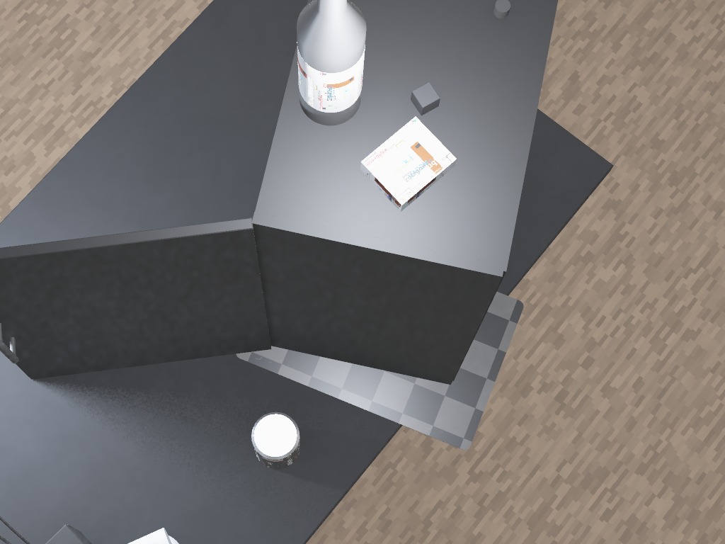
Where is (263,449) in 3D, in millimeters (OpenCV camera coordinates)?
(-152, 271, 2026)

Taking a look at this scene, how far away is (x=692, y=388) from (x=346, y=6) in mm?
1993

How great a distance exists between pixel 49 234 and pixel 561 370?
137.8 cm

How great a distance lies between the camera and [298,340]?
6.896ft

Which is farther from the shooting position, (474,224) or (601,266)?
(601,266)

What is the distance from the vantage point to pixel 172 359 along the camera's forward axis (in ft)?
7.06

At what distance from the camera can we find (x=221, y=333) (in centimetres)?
203.0

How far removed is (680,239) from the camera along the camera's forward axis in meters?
3.23

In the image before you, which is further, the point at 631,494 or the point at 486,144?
the point at 631,494

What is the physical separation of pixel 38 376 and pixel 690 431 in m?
1.62

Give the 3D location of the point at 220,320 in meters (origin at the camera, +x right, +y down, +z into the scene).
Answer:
(-0.210, 0.072, 1.956)

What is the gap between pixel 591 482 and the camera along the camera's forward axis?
305.8 centimetres

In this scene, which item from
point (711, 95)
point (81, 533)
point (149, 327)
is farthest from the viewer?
point (711, 95)

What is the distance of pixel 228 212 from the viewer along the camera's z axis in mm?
2247

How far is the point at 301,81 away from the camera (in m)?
1.53

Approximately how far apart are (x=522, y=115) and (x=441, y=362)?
53.6 centimetres

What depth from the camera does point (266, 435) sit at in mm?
2032
